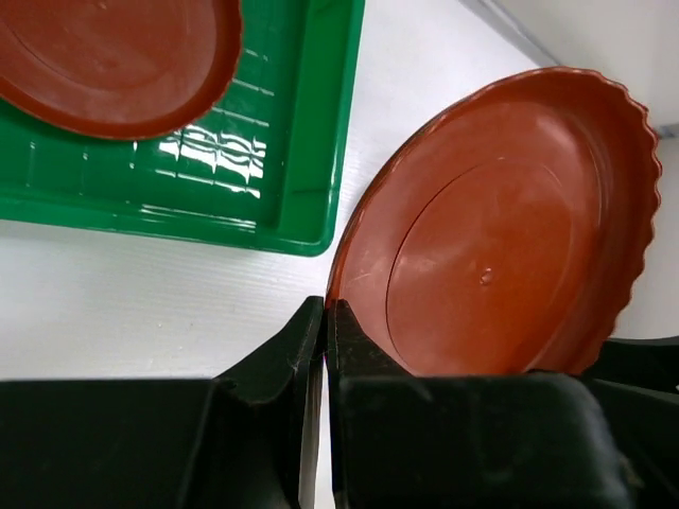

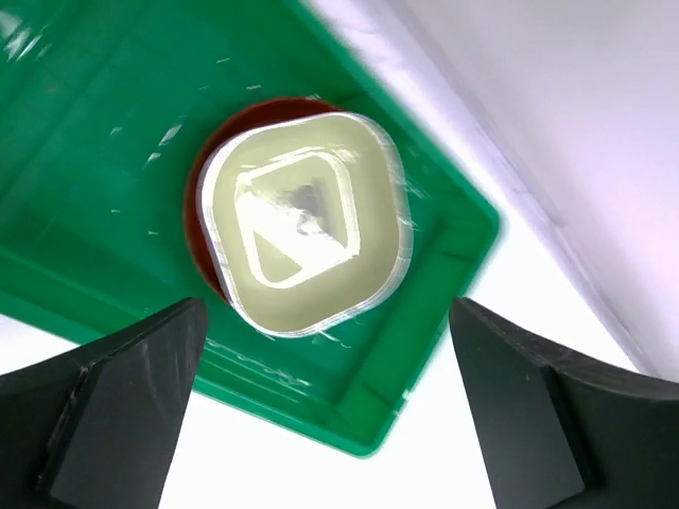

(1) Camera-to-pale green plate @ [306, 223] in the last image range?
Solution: 31.3 cm.
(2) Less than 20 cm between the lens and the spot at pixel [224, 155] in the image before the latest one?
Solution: No.
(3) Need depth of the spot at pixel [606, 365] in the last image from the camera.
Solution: 8.6 cm.
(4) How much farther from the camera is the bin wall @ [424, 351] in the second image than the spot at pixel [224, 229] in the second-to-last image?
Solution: 9.9 cm.
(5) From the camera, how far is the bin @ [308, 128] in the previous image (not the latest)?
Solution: 32.3 cm.
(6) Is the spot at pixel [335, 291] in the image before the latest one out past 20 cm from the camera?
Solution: No.
